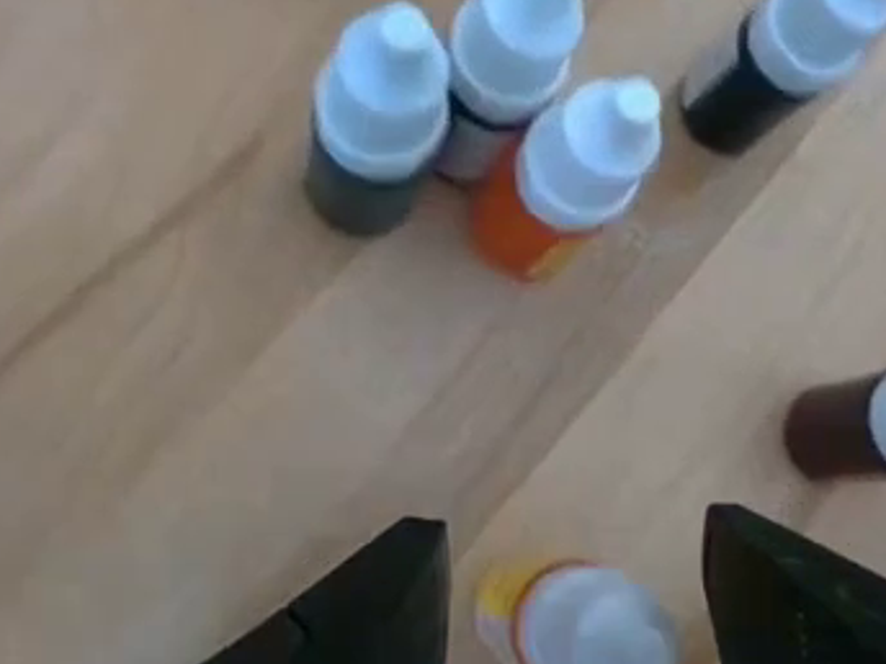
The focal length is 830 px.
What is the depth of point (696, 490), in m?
0.15
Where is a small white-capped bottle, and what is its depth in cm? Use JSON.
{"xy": [382, 81], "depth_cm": 10.3}
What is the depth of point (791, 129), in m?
0.17
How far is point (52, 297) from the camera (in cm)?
12.7
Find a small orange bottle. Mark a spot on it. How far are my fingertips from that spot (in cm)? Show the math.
Where the fingertips would meet: at (581, 534), depth: about 10.9 cm
Small orange bottle: at (560, 186), depth: about 11.7 cm
Ahead = object depth - fingertip depth = 11.7 - 10.9 = 0.8 cm
Right of the fingertips: about -0.2 cm
Down from the fingertips: about -4.7 cm
Total distance = sqrt(ahead^2 + right^2 + down^2) = sqrt(0.8^2 + (-0.2)^2 + (-4.7)^2) = 4.8 cm
